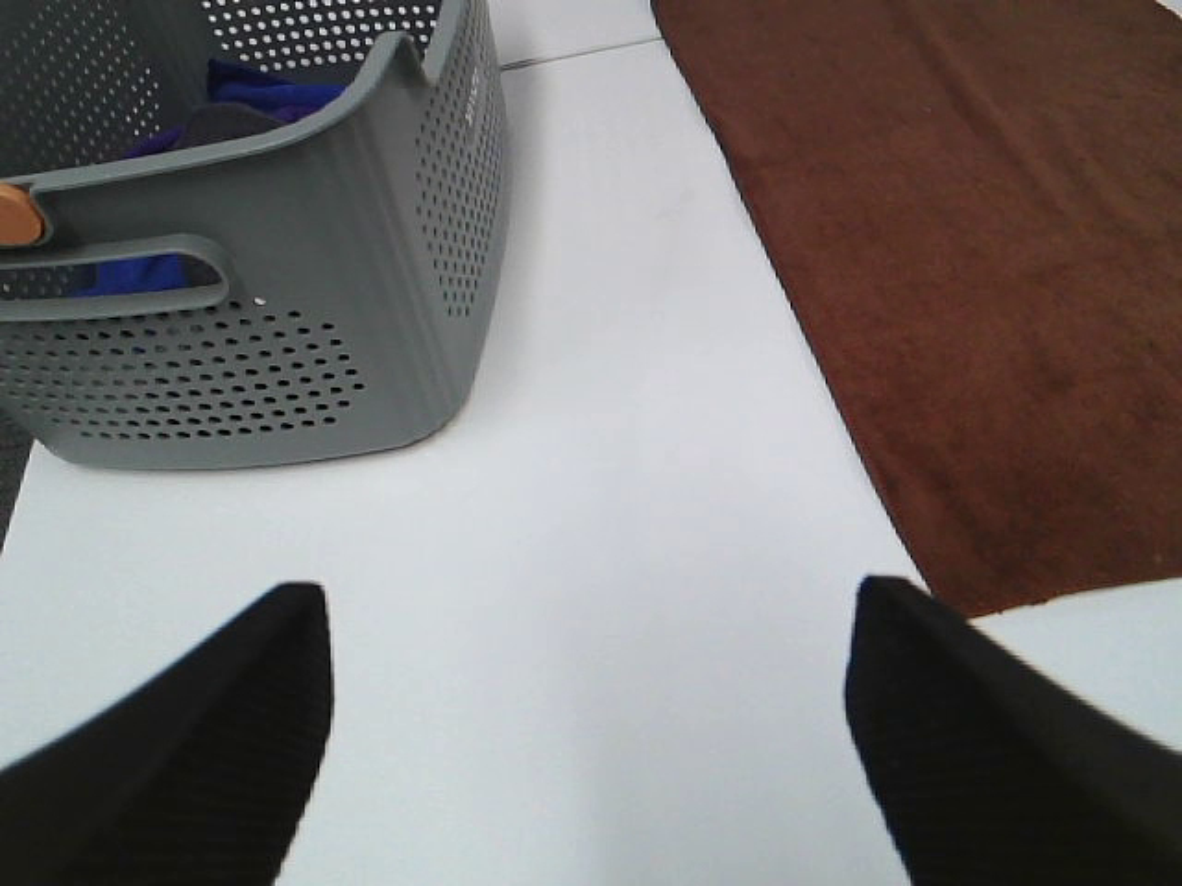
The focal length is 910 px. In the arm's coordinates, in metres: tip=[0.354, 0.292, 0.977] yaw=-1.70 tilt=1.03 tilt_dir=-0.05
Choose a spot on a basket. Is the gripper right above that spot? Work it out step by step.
Basket: pixel (277, 316)
Where the gripper would land: below the picture
Error right in the picture ≈ -0.122 m
Error up in the picture ≈ 0.176 m
Picture right, in the arm's axes = (cos(yaw), sin(yaw)) = (cos(-1.70), sin(-1.70)) = (-0.129, -0.992)
Picture up, in the arm's axes = (-sin(yaw), cos(yaw)) = (0.992, -0.129)
Move = error right * picture right + error up * picture up = -0.122 * (-0.129, -0.992) + 0.176 * (0.992, -0.129) = (0.190, 0.098) m
Goal = tip + move = (0.354, 0.292) + (0.190, 0.098) = (0.544, 0.390) m
Distance to move = sqrt(0.190^2 + 0.098^2) = 0.214 m
Lined up (within 0.02 m)? 0.214 >= 0.02, so no
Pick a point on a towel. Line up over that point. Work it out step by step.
Towel: pixel (979, 259)
Where the gripper would land: below the picture
Error right in the picture ≈ 0.156 m
Error up in the picture ≈ 0.251 m
Picture right, in the arm's axes = (cos(yaw), sin(yaw)) = (cos(-1.70), sin(-1.70)) = (-0.129, -0.992)
Picture up, in the arm's axes = (-sin(yaw), cos(yaw)) = (0.992, -0.129)
Move = error right * picture right + error up * picture up = 0.156 * (-0.129, -0.992) + 0.251 * (0.992, -0.129) = (0.229, -0.187) m
Goal = tip + move = (0.354, 0.292) + (0.229, -0.187) = (0.583, 0.105) m
Distance to move = sqrt(0.229^2 + (-0.187)^2) = 0.296 m
Lined up already (within 0.02 m)? 0.296 >= 0.02, so no
